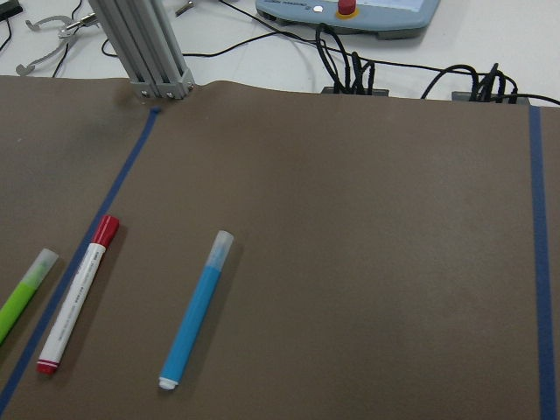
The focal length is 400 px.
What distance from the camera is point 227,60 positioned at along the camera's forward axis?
2.129ft

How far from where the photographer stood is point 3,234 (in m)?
0.404

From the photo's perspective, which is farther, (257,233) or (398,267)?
(257,233)

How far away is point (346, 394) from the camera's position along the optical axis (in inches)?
11.35

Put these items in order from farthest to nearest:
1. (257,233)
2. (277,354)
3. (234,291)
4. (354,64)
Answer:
1. (354,64)
2. (257,233)
3. (234,291)
4. (277,354)

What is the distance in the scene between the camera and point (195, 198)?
39.2 centimetres

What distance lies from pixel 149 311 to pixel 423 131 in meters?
0.301

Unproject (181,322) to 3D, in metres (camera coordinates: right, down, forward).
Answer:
(-0.081, 0.094, 0.332)

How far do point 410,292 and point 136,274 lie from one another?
9.22 inches

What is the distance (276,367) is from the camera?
0.999 feet

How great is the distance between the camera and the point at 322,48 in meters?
0.543

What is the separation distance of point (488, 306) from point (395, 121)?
0.634 ft

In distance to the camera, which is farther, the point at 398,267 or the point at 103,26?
the point at 103,26

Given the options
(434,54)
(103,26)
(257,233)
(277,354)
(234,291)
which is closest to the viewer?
(277,354)

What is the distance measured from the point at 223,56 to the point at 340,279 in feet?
1.532

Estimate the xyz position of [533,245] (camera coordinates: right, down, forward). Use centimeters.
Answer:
(20.1, 2.9, 32.0)

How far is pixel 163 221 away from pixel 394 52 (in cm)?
42.6

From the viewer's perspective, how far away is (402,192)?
36.2 centimetres

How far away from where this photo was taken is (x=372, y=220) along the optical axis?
0.352m

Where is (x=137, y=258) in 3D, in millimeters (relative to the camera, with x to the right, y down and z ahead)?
(-130, 46, 368)

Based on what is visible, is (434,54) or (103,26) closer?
(103,26)

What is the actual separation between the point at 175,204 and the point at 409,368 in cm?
25.0

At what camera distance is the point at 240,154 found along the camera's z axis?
411mm
